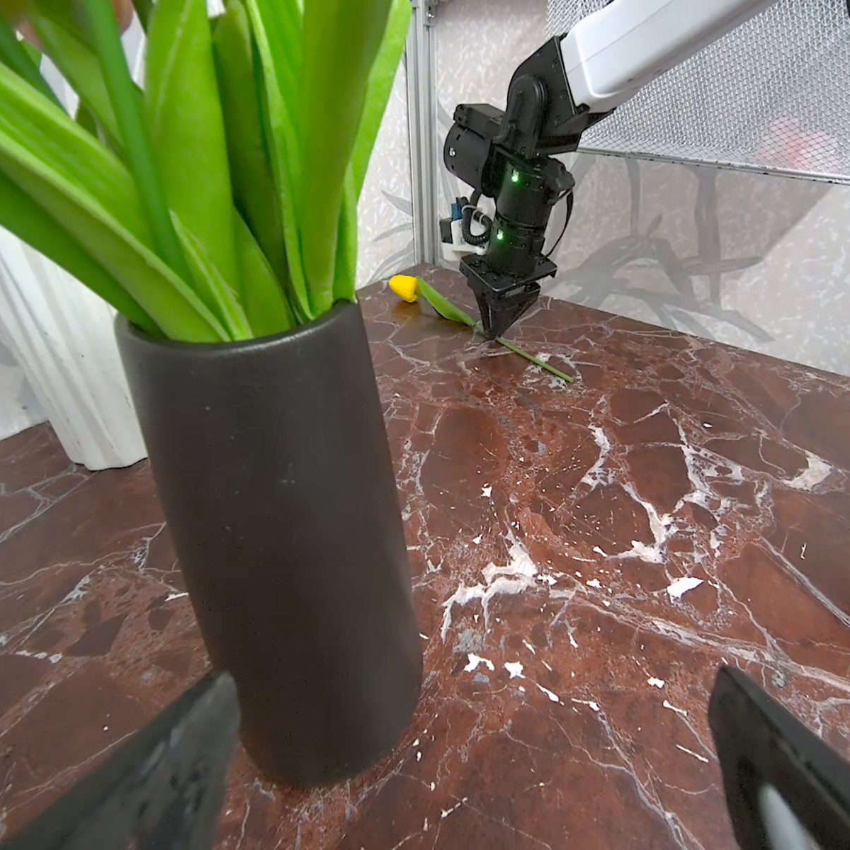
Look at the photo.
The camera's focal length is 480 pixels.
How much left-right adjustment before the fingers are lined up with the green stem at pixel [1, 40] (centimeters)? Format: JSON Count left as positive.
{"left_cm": 9.0}
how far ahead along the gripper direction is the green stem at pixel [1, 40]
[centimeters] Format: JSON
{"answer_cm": 5.4}
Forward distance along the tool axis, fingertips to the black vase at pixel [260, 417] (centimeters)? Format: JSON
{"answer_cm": 5.8}
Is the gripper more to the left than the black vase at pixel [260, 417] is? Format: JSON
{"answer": false}
